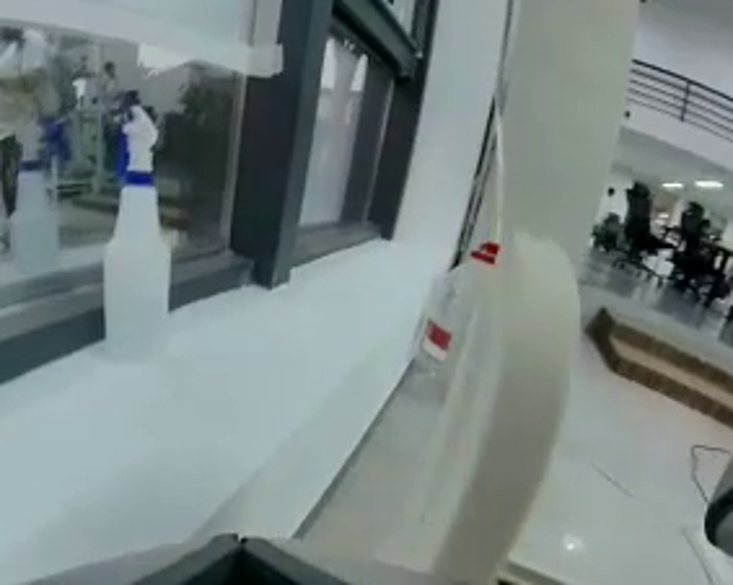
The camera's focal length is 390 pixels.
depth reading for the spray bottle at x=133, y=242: 38.5 cm
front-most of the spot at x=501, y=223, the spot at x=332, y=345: the spot at x=332, y=345
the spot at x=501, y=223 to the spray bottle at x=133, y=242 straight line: 131.6 cm
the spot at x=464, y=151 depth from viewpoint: 149.1 cm
